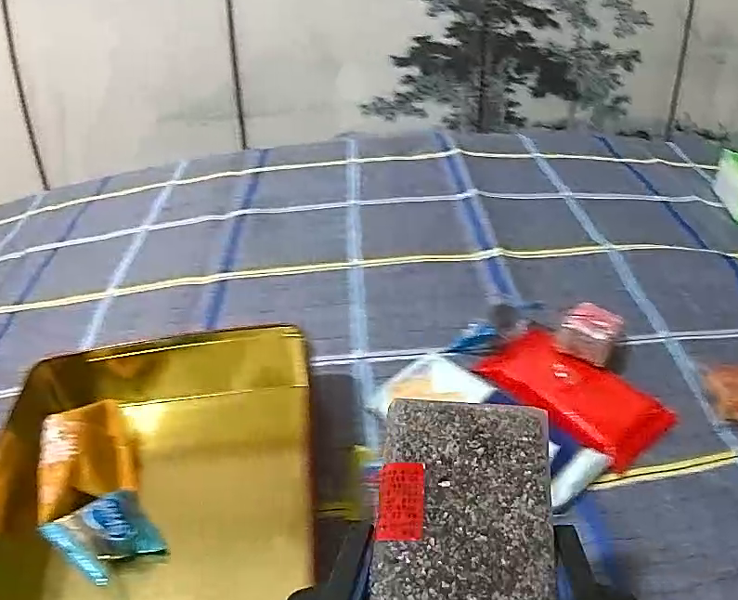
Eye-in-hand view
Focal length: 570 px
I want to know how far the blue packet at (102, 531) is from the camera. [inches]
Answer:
around 9.4 inches
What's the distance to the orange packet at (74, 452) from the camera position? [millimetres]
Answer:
around 264 millimetres
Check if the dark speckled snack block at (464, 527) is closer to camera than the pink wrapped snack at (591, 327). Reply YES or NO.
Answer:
YES
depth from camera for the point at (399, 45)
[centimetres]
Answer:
around 107.1 centimetres
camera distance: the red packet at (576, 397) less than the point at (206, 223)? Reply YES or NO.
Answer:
YES
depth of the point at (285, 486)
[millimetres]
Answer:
around 280 millimetres
